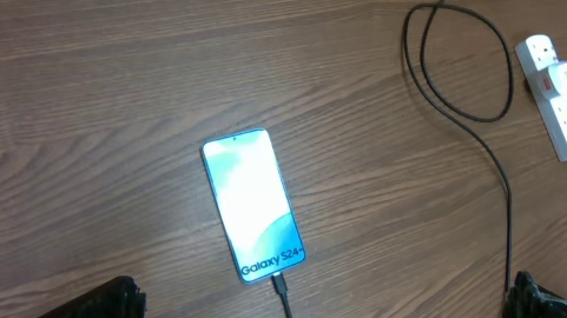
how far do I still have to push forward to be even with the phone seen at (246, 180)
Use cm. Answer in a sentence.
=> Counting only the direction the gripper points, the phone seen at (246, 180) is ahead of the jaw tips by 29.8 cm.
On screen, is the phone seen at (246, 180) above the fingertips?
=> Yes.
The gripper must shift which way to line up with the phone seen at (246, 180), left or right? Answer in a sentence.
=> To line up with the phone seen at (246, 180), the gripper must shift left.
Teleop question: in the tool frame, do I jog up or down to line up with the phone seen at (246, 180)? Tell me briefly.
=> Move the gripper down.
